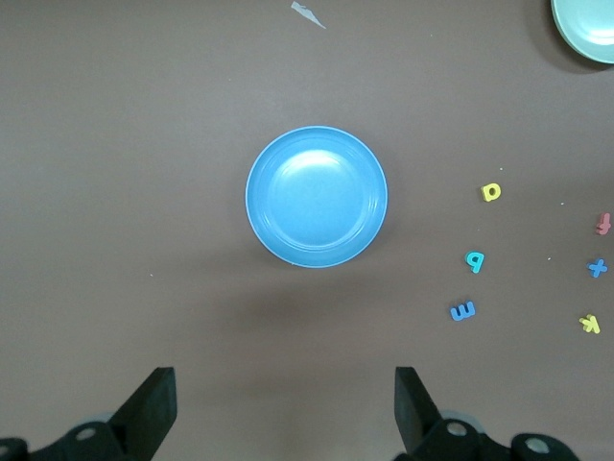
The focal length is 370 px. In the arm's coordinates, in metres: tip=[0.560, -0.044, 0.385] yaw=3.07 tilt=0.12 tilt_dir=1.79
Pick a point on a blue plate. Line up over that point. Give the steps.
Blue plate: at (317, 197)
Spot straight below the gripper: (293, 224)
Offset right in the image: about 0.035 m
Offset up in the image: about 0.039 m
Image right, in the arm's axes = (cos(yaw), sin(yaw)) = (cos(3.07), sin(3.07)) = (-0.997, 0.072)
Image up, in the arm's axes = (-sin(yaw), cos(yaw)) = (-0.072, -0.997)
Move = offset right * image right + offset up * image up = 0.035 * (-0.997, 0.072) + 0.039 * (-0.072, -0.997) = (-0.038, -0.036) m
Target = tip + move = (0.560, -0.044) + (-0.038, -0.036) = (0.522, -0.080) m
Distance to move = sqrt((-0.038)^2 + (-0.036)^2) = 0.052 m
Already lined up (within 0.02 m)? 0.052 >= 0.02, so no
